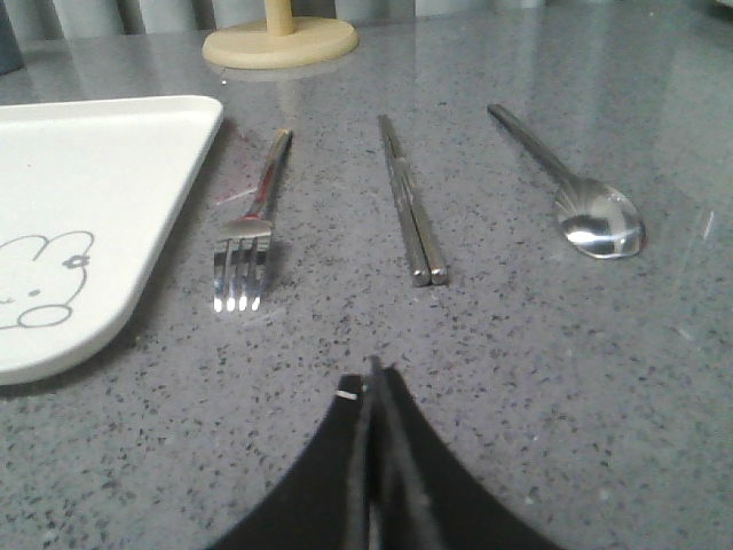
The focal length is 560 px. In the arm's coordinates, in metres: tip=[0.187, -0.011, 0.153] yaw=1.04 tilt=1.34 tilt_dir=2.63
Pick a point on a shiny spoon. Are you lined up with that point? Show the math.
Shiny spoon: pixel (573, 195)
Spot straight below the gripper: (394, 545)
Offset right in the image ≈ 0.096 m
Offset up in the image ≈ 0.172 m
Image right, in the arm's axes = (cos(yaw), sin(yaw)) = (cos(1.04), sin(1.04)) = (0.506, 0.862)
Image up, in the arm's axes = (-sin(yaw), cos(yaw)) = (-0.862, 0.506)
Move = offset right × image right + offset up × image up = 0.096 × (0.506, 0.862) + 0.172 × (-0.862, 0.506) = (-0.100, 0.170) m
Goal = tip + move = (0.187, -0.011) + (-0.100, 0.170) = (0.087, 0.159) m
Distance to move = √((-0.100)² + 0.170²) = 0.197 m
Lined up (within 0.02 m)? 0.197 ≥ 0.02, so no
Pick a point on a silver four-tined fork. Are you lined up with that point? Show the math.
Silver four-tined fork: pixel (251, 225)
Spot straight below the gripper: (394, 545)
Offset right in the image ≈ -0.055 m
Offset up in the image ≈ 0.136 m
Image right, in the arm's axes = (cos(yaw), sin(yaw)) = (cos(1.04), sin(1.04)) = (0.506, 0.862)
Image up, in the arm's axes = (-sin(yaw), cos(yaw)) = (-0.862, 0.506)
Move = offset right × image right + offset up × image up = -0.055 × (0.506, 0.862) + 0.136 × (-0.862, 0.506) = (-0.145, 0.021) m
Goal = tip + move = (0.187, -0.011) + (-0.145, 0.021) = (0.042, 0.010) m
Distance to move = √((-0.145)² + 0.021²) = 0.147 m
Lined up (within 0.02 m)? 0.147 ≥ 0.02, so no
